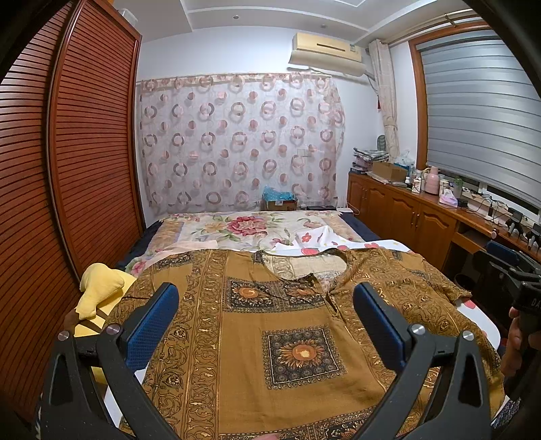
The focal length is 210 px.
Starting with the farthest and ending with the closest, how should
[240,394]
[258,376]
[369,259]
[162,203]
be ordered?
[162,203]
[369,259]
[258,376]
[240,394]

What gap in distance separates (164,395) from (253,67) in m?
2.340

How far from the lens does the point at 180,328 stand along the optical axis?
0.824ft

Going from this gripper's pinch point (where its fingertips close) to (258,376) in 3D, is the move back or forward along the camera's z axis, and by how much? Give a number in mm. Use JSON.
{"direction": "forward", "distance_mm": 75}

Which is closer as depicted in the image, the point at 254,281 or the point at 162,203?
the point at 254,281

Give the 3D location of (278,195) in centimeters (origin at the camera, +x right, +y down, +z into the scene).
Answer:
(13.6, -33.4, 209.1)

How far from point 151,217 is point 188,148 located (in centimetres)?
84.7

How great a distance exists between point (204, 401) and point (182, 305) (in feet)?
0.494

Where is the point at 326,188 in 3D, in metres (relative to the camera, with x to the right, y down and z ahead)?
(0.675, -0.442, 2.206)

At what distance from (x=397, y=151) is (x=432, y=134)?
18.66 inches

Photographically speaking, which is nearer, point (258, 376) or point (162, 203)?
point (258, 376)

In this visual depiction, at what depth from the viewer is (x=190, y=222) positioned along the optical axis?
52.19 inches

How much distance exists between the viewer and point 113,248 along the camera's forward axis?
2.734 feet

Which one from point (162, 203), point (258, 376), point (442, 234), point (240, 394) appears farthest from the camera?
point (162, 203)

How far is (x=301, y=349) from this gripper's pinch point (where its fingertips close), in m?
0.177

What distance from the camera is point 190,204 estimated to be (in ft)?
6.867

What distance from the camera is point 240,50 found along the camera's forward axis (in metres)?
1.558

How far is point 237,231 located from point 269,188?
102.6 cm

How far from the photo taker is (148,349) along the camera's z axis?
2.73 inches

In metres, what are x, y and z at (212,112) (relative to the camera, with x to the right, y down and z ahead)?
(-0.512, -1.132, 1.786)

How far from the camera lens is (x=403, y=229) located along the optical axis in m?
1.432

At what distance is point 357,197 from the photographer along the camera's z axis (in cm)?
211.2

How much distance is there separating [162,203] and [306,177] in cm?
156.3

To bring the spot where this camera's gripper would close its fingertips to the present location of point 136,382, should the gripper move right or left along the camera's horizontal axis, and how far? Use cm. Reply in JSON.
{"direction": "left", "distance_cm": 3.7}

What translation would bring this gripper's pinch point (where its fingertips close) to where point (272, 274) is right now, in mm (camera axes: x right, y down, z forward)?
(15, 56, 275)

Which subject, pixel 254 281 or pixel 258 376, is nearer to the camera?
pixel 258 376

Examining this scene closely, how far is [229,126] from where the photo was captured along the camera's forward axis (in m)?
1.863
